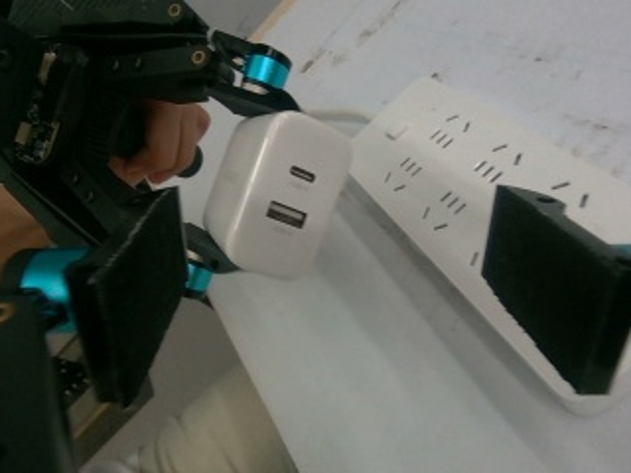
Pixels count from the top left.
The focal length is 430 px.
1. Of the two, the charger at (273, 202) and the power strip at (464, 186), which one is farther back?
the power strip
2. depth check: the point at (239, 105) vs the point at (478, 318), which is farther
the point at (478, 318)
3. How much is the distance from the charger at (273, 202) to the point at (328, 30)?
about 393 mm
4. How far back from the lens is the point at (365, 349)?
about 261 mm
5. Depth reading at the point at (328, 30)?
about 472 mm
